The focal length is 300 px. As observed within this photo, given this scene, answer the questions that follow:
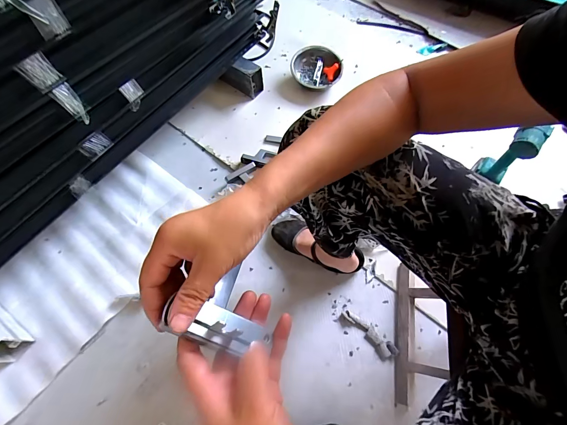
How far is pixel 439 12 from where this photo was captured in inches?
49.38

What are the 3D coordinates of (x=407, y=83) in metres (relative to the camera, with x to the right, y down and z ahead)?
(0.129, -0.134, 0.304)

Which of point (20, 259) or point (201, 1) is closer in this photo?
point (201, 1)

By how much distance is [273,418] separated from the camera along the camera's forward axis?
216mm

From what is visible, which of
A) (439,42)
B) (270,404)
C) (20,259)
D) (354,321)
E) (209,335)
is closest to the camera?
(270,404)

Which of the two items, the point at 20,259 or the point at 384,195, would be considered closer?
the point at 384,195

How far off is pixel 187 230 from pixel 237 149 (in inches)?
31.61

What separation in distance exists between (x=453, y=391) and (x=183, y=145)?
94.2cm

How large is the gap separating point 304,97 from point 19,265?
0.986 metres

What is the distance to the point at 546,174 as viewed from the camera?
2.883ft

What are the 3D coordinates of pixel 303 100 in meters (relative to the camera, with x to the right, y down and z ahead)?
(0.073, -0.405, 1.069)

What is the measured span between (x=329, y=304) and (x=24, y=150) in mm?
767

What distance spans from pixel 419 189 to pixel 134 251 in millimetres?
761

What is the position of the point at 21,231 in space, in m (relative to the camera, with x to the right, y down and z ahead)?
(-0.625, 0.044, 0.742)

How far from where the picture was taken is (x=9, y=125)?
0.604 metres

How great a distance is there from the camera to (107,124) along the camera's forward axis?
736mm

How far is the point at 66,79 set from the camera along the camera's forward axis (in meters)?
0.613

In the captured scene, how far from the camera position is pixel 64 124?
650 mm

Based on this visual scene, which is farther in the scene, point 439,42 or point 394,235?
point 439,42

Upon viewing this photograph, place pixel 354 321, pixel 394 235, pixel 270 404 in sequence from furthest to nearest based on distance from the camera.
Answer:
pixel 354 321 → pixel 394 235 → pixel 270 404

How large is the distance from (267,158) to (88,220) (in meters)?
0.548

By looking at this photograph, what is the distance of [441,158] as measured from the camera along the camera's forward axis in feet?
1.252

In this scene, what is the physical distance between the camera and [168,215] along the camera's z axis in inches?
34.38
